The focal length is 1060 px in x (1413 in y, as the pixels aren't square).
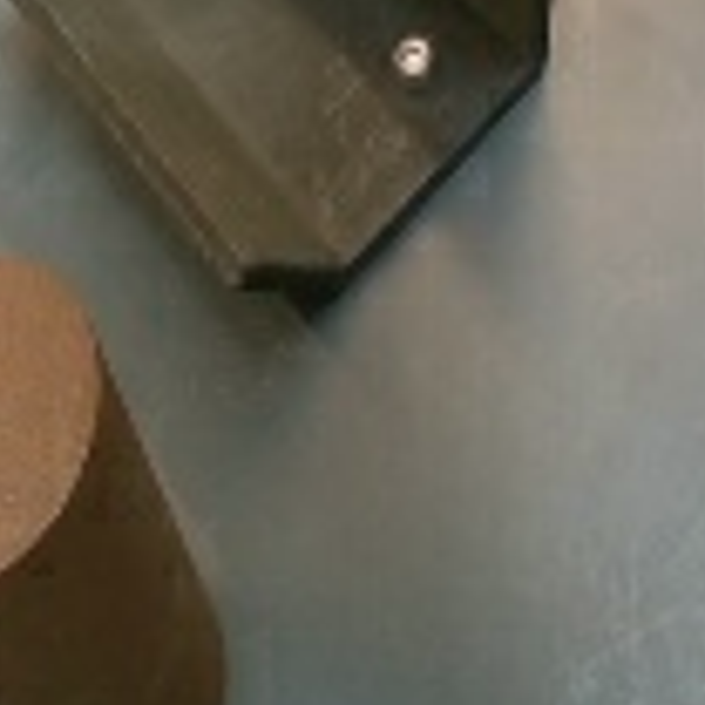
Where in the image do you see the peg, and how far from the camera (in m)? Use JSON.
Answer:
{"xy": [16, 538], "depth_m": 0.148}

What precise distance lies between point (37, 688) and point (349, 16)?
174mm

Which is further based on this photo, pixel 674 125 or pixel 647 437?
pixel 674 125

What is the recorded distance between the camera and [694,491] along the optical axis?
24.7cm

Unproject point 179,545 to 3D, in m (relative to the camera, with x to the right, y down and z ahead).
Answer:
(-0.032, 0.027, 0.207)

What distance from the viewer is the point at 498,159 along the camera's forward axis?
28.6 centimetres

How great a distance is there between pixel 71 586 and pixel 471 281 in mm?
139

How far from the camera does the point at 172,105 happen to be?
27.7 cm

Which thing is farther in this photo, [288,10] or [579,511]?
[288,10]

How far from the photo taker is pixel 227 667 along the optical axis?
9.61 inches

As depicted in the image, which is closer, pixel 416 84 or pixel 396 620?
pixel 396 620

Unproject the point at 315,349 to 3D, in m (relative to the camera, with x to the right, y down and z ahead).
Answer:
(-0.009, -0.001, 0.271)

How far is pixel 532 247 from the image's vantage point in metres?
0.275

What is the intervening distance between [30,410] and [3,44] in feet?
0.605

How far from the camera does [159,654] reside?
0.647 feet

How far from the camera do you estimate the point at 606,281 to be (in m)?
0.269

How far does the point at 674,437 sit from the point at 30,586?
6.20 inches

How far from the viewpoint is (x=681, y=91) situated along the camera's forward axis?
0.948 feet
